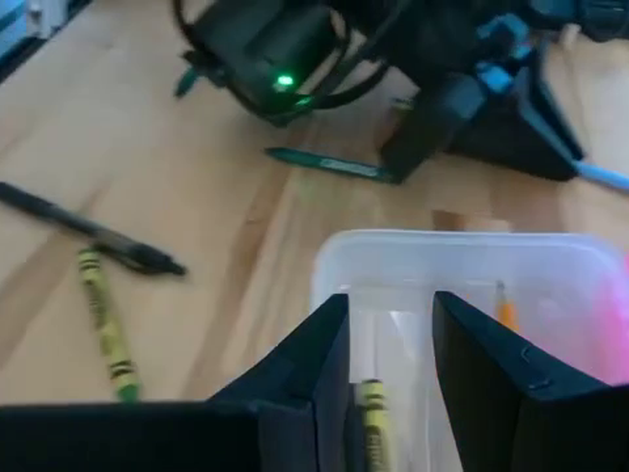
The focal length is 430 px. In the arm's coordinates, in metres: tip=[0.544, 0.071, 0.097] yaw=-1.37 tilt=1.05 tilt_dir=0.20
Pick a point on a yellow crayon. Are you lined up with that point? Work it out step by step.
Yellow crayon: pixel (371, 413)
Where the gripper would land if lowered straight down: (372, 412)
Offset right in the picture: about 0.000 m
Offset up in the picture: about 0.000 m
Picture right, in the arm's axes = (cos(yaw), sin(yaw)) = (cos(-1.37), sin(-1.37)) = (0.199, -0.980)
Picture up, in the arm's axes = (-sin(yaw), cos(yaw)) = (0.980, 0.199)
Move = offset right * picture right + offset up * picture up = 0.000 * (0.199, -0.980) + 0.000 * (0.980, 0.199) = (0.000, 0.000) m
New position = tip + move = (0.544, 0.071) + (0.000, 0.000) = (0.544, 0.071) m
Distance to move = sqrt(0.000^2 + 0.000^2) = 0.000 m
Lined up (within 0.02 m)? 0.000 < 0.02, so yes
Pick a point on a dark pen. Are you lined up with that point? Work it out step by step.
Dark pen: pixel (87, 230)
Where the gripper would land if lowered straight down: (372, 412)
Offset right in the picture: about -0.146 m
Offset up in the picture: about 0.089 m
Picture right, in the arm's axes = (cos(yaw), sin(yaw)) = (cos(-1.37), sin(-1.37)) = (0.199, -0.980)
Picture up, in the arm's axes = (-sin(yaw), cos(yaw)) = (0.980, 0.199)
Move = offset right * picture right + offset up * picture up = -0.146 * (0.199, -0.980) + 0.089 * (0.980, 0.199) = (0.058, 0.161) m
New position = tip + move = (0.544, 0.071) + (0.058, 0.161) = (0.602, 0.232) m
Distance to move = sqrt(0.058^2 + 0.161^2) = 0.171 m
Lined up (within 0.02 m)? 0.171 >= 0.02, so no
